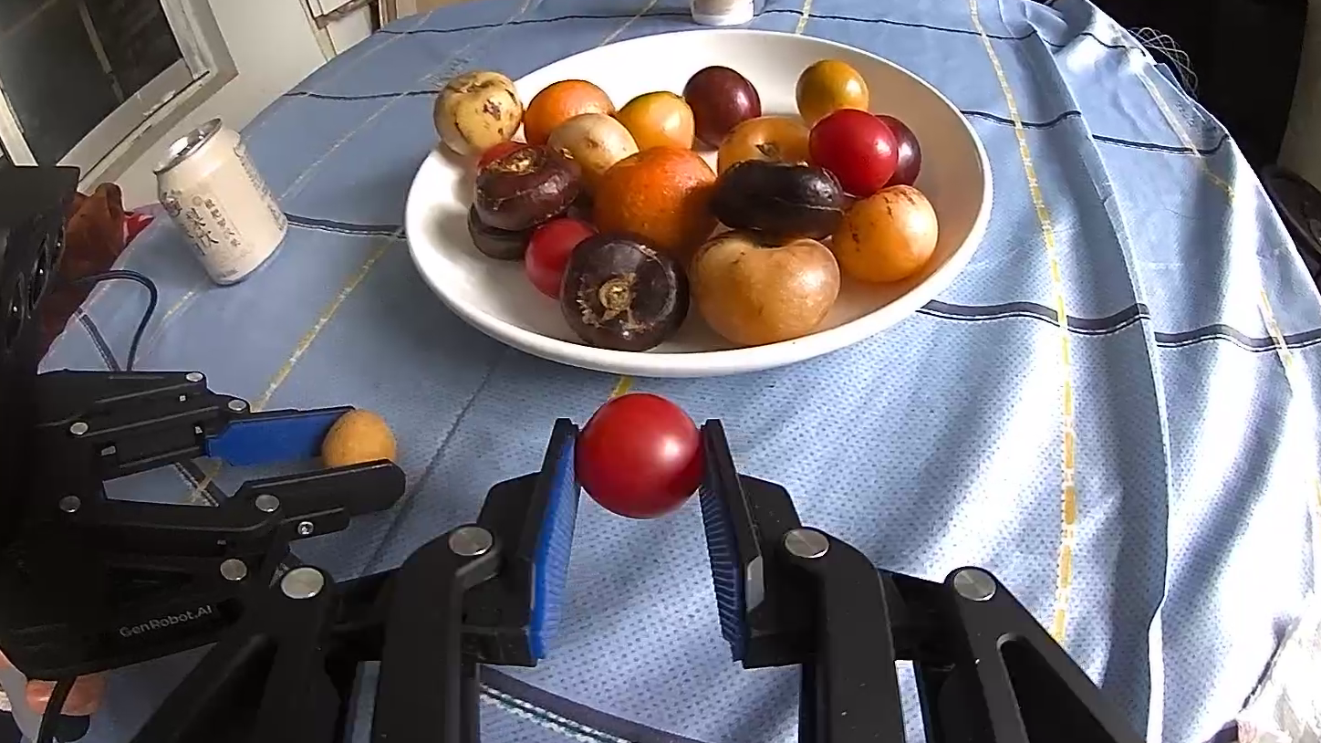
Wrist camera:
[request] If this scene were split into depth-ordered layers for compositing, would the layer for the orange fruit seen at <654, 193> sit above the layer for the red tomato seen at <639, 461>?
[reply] no
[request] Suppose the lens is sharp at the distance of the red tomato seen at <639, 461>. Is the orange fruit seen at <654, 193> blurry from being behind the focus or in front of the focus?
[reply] behind the focus
